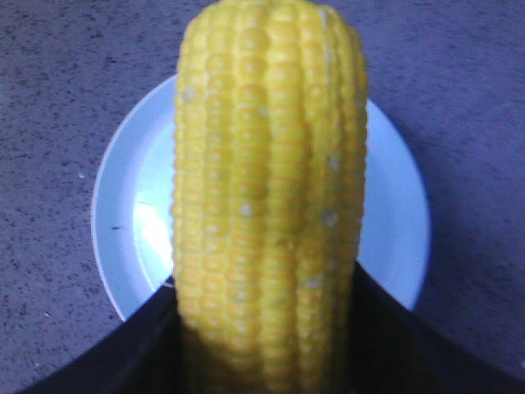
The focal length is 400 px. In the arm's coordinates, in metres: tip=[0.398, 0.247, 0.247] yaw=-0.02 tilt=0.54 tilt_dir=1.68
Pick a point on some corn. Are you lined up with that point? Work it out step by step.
Corn: pixel (271, 100)
Going straight down, the gripper lands at: (270, 298)
Gap right in the picture ≈ 0.005 m
Gap up in the picture ≈ 0.040 m
Picture right, in the arm's axes = (cos(yaw), sin(yaw)) = (cos(-0.02), sin(-0.02)) = (1.000, -0.020)
Picture up, in the arm's axes = (-sin(yaw), cos(yaw)) = (0.020, 1.000)
Move = gap right × picture right + gap up × picture up = 0.005 × (1.000, -0.020) + 0.040 × (0.020, 1.000) = (0.006, 0.040) m
New position = tip + move = (0.398, 0.247) + (0.006, 0.040) = (0.404, 0.287) m
Length of the move = √(0.006² + 0.040²) = 0.040 m
Lined up (within 0.02 m)? 0.040 ≥ 0.02, so no
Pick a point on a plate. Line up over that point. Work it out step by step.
Plate: pixel (132, 196)
Going straight down, the gripper lands at: (270, 298)
Gap right in the picture ≈ -0.090 m
Gap up in the picture ≈ 0.051 m
Picture right, in the arm's axes = (cos(yaw), sin(yaw)) = (cos(-0.02), sin(-0.02)) = (1.000, -0.020)
Picture up, in the arm's axes = (-sin(yaw), cos(yaw)) = (0.020, 1.000)
Move = gap right × picture right + gap up × picture up = -0.090 × (1.000, -0.020) + 0.051 × (0.020, 1.000) = (-0.089, 0.053) m
New position = tip + move = (0.398, 0.247) + (-0.089, 0.053) = (0.309, 0.300) m
Length of the move = √((-0.089)² + 0.053²) = 0.104 m
Lined up already (within 0.02 m)? 0.104 ≥ 0.02, so no
